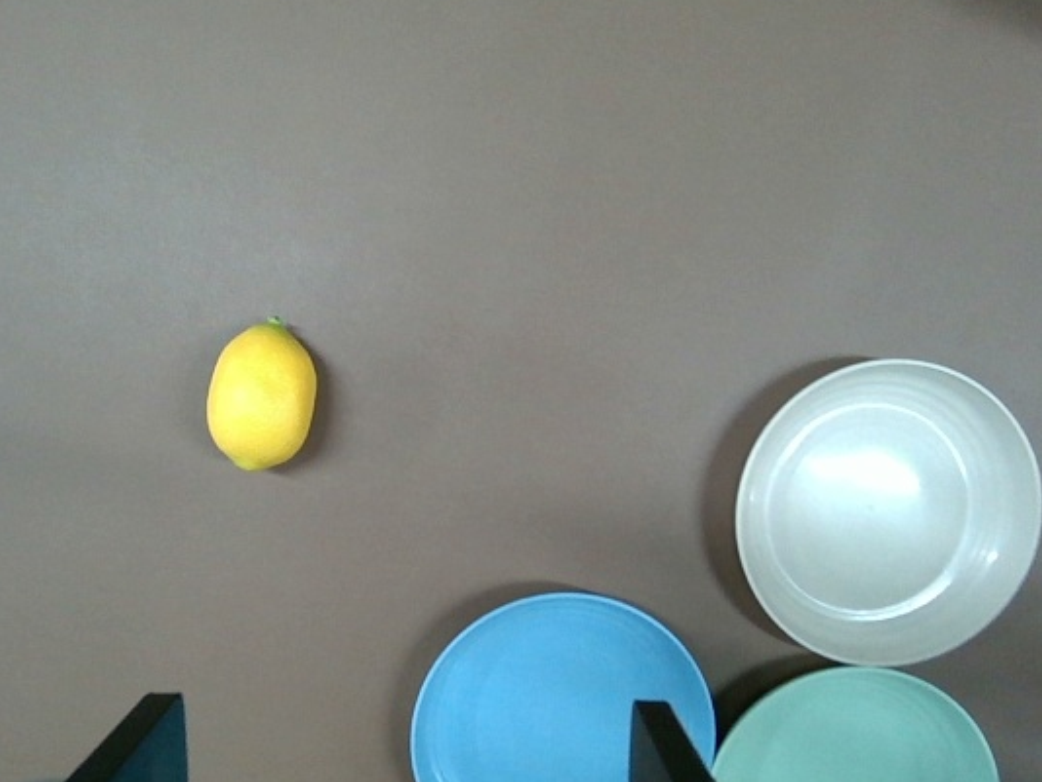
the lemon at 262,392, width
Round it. around 6cm
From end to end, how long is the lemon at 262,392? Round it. around 9cm
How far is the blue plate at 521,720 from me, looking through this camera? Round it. around 51cm
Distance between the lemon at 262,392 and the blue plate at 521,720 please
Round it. around 27cm
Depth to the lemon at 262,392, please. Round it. around 43cm
